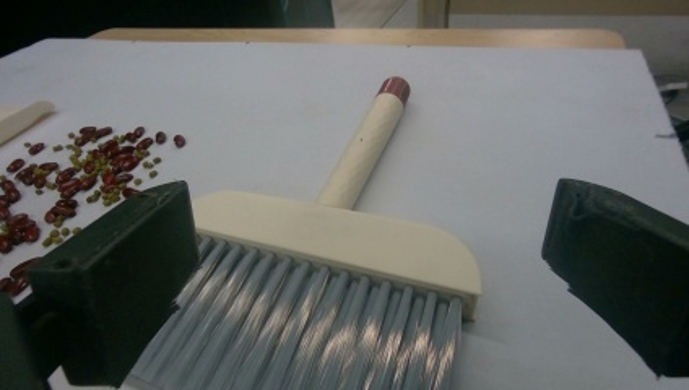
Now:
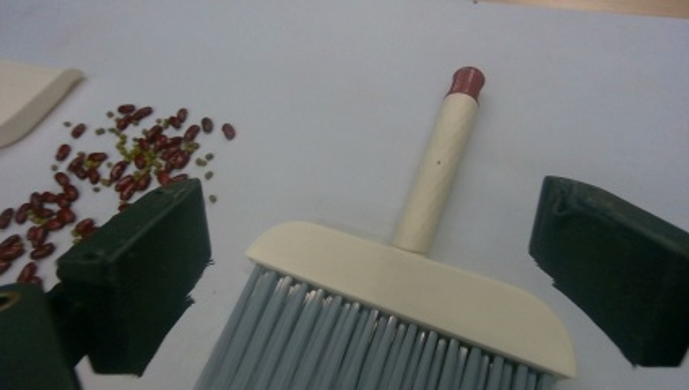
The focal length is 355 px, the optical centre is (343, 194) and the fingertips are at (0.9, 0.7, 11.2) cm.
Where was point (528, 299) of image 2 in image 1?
[438, 233]
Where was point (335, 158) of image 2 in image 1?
[275, 154]
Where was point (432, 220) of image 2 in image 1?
[353, 183]
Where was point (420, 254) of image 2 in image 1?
[341, 210]
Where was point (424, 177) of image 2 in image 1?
[348, 152]
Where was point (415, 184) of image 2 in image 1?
[340, 159]
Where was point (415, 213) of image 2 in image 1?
[338, 178]
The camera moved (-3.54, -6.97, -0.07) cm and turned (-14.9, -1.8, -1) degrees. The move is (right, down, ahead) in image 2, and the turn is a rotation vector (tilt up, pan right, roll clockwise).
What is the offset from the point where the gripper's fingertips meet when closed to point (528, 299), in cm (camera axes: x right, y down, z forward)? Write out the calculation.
Same point in image 1: (438, 233)
Lens distortion: small
Without the rotation = (438, 233) rotated by (14.9, 1.8, 1) degrees = (451, 142)
Parallax in y = 142 - 299 = -157 px
Pixels from centre = 142 - 194 = -52 px
Depth = (focal length * move down - pixels from centre * move ahead) / parallax = (355 * (-6.97) - (-52) * (-0.07)) / (-157) = (-2474.35 - 3.64) / (-157) = -2477.99 / (-157) = 15.8 cm
Right of the camera = (x - centre x) * depth / focal length = (528 - 343) * 15.8 / 355 = 8.2 cm
Down from the camera = (y - centre y) * depth / focal length = (299 - 194) * 15.8 / 355 = 4.7 cm
Offset = (right, down, depth) - fingertips = (8.2, 4.7, 15.8) - (0.9, 0.7, 11.2) = (7.3, 4.0, 4.6) cm
Would the fingertips close on that exact spot? no
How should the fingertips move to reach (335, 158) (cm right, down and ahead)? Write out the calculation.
Same point in image 1: (275, 154)
Lens distortion: small
Without the rotation = (275, 154) rotated by (14.9, 1.8, 1) degrees = (284, 55)
Parallax in y = 55 - 158 = -103 px
Pixels from centre = 55 - 194 = -139 px
Depth = (focal length * move down - pixels from centre * move ahead) / parallax = (355 * (-6.97) - (-139) * (-0.07)) / (-103) = (-2474.35 - 9.73) / (-103) = -2484.08 / (-103) = 24.1 cm
Right of the camera = (x - centre x) * depth / focal length = (335 - 343) * 24.1 / 355 = -0.5 cm
Down from the camera = (y - centre y) * depth / focal length = (158 - 194) * 24.1 / 355 = -2.4 cm
Offset = (right, down, depth) - fingertips = (-0.5, -2.4, 24.1) - (0.9, 0.7, 11.2) = (-1.4, -3.1, 12.9) cm
Would the fingertips close on that exact spot? no
